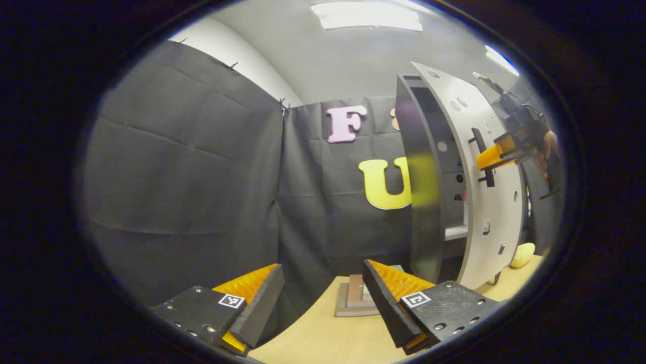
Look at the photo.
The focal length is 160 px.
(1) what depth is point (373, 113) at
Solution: 104.8 cm.
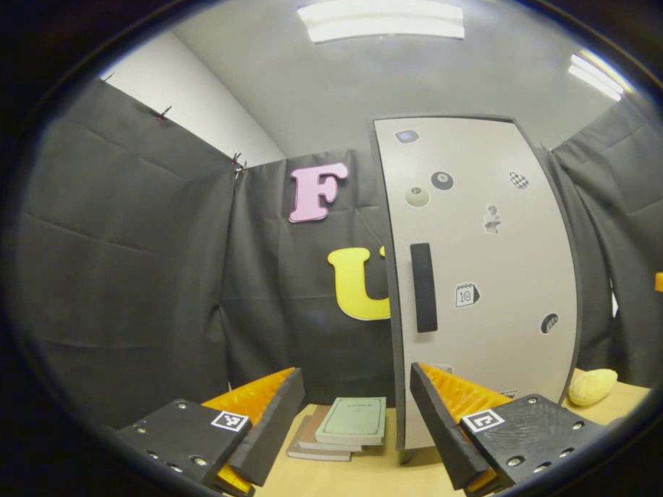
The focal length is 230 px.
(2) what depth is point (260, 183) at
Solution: 120.3 cm.
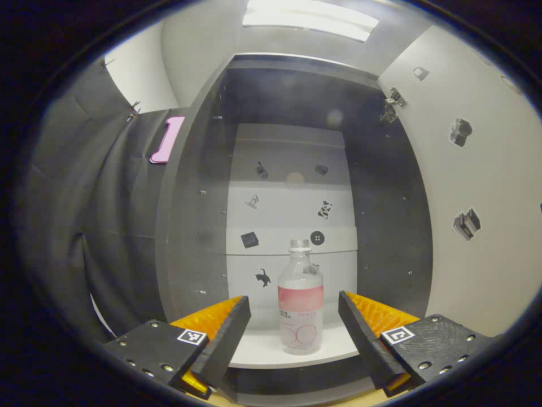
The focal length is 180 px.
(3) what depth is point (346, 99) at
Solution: 38.0 cm.
